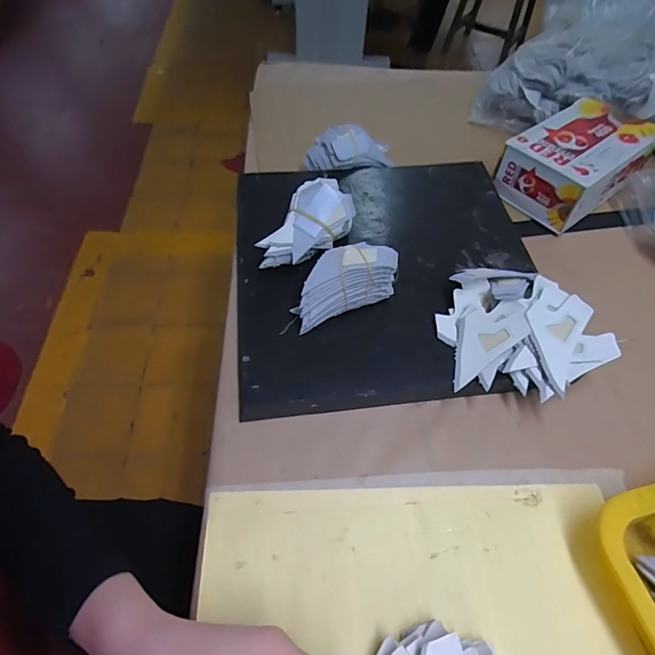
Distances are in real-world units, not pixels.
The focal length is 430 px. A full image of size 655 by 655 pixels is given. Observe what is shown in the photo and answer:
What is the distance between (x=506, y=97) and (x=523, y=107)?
27 millimetres

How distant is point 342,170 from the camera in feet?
1.689

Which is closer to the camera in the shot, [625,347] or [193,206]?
[625,347]

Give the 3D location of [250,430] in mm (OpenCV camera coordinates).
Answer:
(-66, 89, 366)

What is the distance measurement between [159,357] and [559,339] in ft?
3.394

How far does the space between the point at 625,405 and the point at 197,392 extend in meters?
0.936

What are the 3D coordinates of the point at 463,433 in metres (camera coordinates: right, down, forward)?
(0.117, 0.091, 0.370)

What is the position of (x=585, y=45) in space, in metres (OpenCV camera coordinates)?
(0.312, -0.340, 0.527)

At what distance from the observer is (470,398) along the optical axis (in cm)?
38.7

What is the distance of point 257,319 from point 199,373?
2.615ft

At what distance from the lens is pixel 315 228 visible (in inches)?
16.09

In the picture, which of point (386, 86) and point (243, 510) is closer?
point (243, 510)

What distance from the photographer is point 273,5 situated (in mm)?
1548

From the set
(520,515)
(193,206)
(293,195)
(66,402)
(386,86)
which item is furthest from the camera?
(193,206)

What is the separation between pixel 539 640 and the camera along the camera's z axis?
291 mm

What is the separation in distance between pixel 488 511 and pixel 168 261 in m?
1.171

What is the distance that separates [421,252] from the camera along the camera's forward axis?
45.6 centimetres

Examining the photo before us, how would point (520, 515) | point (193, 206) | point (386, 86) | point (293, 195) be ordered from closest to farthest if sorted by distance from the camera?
point (520, 515) → point (293, 195) → point (386, 86) → point (193, 206)

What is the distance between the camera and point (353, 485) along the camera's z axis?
1.126 feet

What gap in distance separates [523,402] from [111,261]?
1229 millimetres

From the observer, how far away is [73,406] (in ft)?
3.612

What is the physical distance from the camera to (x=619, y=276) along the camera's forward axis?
0.466 meters

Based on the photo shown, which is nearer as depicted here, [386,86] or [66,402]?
[386,86]
